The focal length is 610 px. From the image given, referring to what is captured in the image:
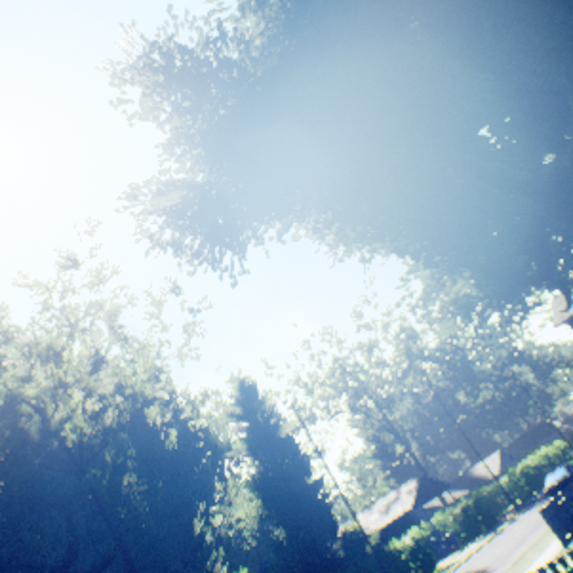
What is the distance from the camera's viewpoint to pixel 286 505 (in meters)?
49.1

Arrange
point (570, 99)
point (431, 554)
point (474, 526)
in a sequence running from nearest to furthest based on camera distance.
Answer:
point (570, 99) → point (431, 554) → point (474, 526)

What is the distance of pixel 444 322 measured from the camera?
34596mm

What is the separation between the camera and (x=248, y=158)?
2478cm

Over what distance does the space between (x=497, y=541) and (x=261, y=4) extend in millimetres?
35314

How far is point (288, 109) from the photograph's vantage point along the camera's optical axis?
2473 centimetres

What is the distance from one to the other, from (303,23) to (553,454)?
72828 mm

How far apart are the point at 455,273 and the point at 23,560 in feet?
143

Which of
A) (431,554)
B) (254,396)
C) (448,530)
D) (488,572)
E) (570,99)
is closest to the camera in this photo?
(570,99)

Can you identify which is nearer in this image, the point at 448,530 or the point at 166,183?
the point at 166,183

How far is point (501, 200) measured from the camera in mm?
30467

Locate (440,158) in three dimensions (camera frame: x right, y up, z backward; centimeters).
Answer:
(603, 533, -2474)

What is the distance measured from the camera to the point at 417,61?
21447 mm

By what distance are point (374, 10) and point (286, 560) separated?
3997 cm

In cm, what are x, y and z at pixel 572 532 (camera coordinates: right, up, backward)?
(939, -785, -2401)

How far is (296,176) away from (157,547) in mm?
56724

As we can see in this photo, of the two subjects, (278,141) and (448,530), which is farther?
(448,530)

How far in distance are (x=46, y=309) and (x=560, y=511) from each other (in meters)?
22.6

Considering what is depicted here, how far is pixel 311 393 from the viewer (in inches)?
3226

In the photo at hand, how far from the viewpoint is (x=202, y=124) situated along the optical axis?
2606 cm

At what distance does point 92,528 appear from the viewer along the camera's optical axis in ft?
213

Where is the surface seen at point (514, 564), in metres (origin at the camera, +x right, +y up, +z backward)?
(8.22, -9.87, -26.43)

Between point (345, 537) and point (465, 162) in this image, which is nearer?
point (465, 162)
